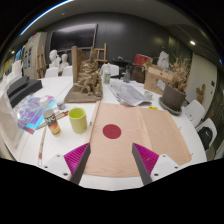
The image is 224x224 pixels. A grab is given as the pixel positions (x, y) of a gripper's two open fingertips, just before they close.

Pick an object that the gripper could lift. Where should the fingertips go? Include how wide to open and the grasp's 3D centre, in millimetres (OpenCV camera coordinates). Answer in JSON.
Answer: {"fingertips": [[68, 119], [87, 116]], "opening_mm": 90, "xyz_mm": [-154, 29, 364]}

